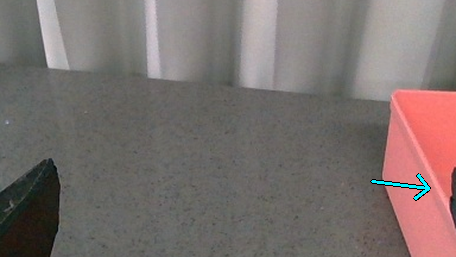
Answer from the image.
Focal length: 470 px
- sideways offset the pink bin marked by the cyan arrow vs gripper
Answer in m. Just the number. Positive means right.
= 0.169
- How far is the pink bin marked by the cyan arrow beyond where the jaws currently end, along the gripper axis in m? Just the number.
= 0.205
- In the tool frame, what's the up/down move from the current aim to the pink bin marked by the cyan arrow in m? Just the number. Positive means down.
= 0.203
